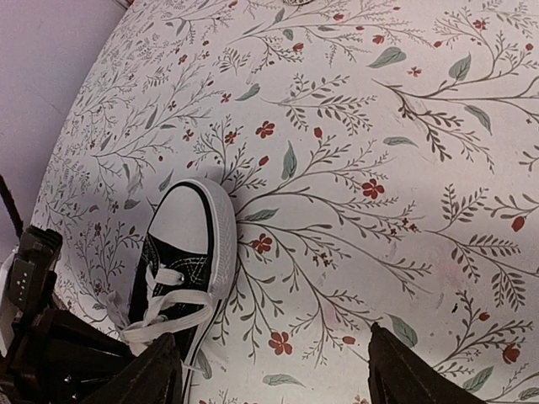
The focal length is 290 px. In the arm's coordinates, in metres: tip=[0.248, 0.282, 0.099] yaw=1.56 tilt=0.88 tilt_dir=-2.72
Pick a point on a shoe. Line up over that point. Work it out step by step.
Shoe: pixel (184, 277)
Going straight down, the gripper lands at: (338, 322)
Error right in the picture: about -0.095 m
Error up in the picture: about 0.031 m
Picture right, in the arm's axes = (cos(yaw), sin(yaw)) = (cos(1.56), sin(1.56)) = (0.011, 1.000)
Picture up, in the arm's axes = (-sin(yaw), cos(yaw)) = (-1.000, 0.011)
Move = error right * picture right + error up * picture up = -0.095 * (0.011, 1.000) + 0.031 * (-1.000, 0.011) = (-0.032, -0.095) m
Goal = tip + move = (0.248, 0.282) + (-0.032, -0.095) = (0.216, 0.187) m
Length of the move = sqrt((-0.032)^2 + (-0.095)^2) = 0.100 m
Lined up to begin with (within 0.02 m)? 0.100 >= 0.02, so no
